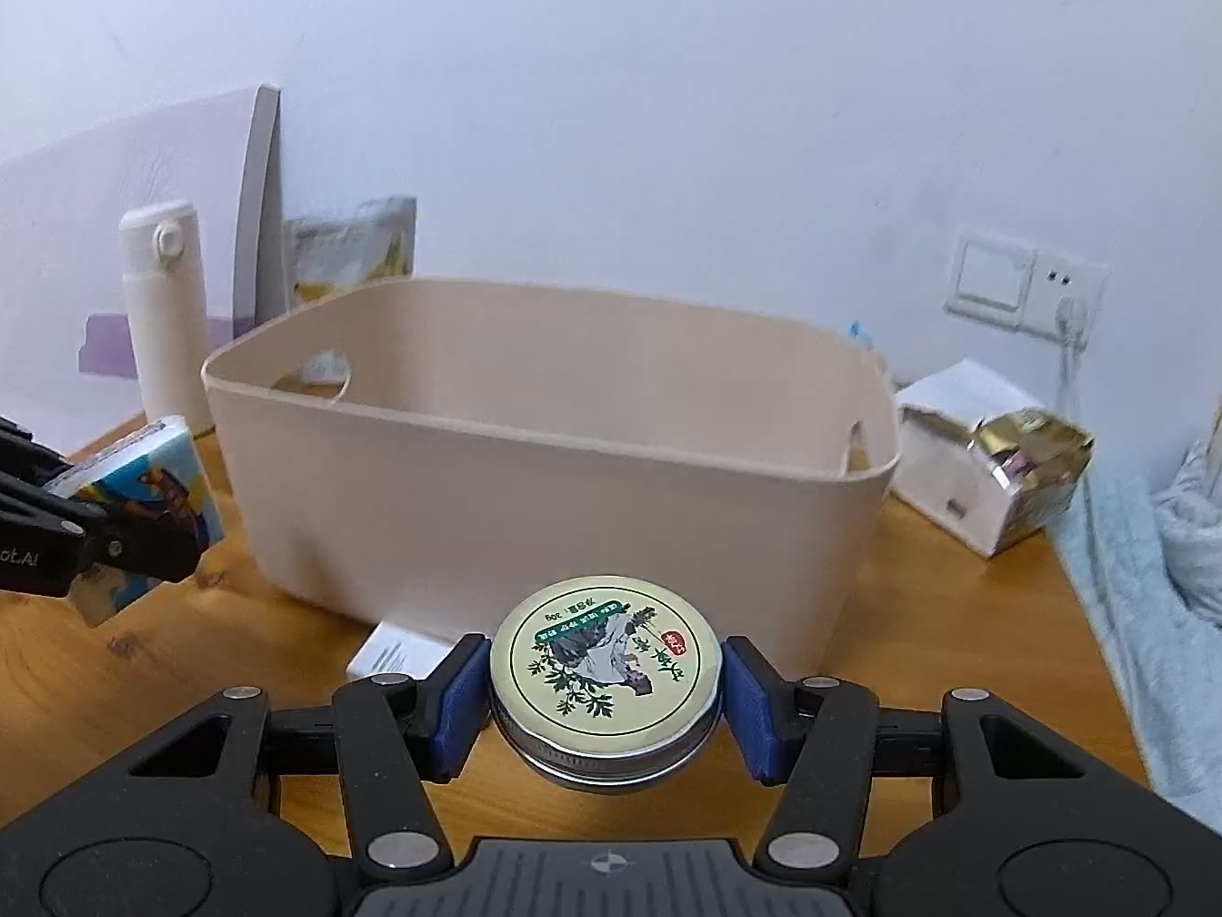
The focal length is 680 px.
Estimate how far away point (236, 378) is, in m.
0.286
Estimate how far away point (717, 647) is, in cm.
13.1
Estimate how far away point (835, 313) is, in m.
0.655
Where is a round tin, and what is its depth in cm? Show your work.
Location: (605, 671)
Opposite edges: (491, 683), (719, 683)
Size in pixels = 719 - 491 = 228 px
Actual size ≈ 4.3 cm
Depth = focal length · actual size / size in pixels = 680 · 4.3 / 228 = 12.8 cm
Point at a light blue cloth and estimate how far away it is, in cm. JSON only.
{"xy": [1171, 597], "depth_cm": 40.4}
